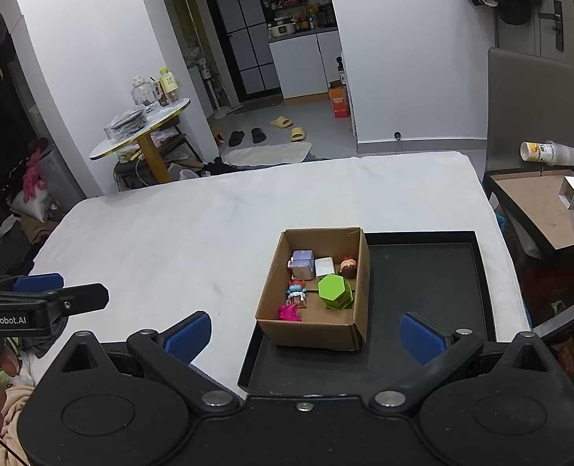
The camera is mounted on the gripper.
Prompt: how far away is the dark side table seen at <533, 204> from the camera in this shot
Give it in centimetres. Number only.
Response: 52.7

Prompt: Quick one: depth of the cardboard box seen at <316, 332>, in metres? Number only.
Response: 0.380

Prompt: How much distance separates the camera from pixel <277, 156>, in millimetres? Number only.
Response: 1866

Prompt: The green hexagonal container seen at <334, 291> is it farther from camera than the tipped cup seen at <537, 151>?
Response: no

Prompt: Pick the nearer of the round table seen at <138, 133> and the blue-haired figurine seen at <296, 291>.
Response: blue-haired figurine

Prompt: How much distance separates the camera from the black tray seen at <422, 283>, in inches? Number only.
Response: 18.2

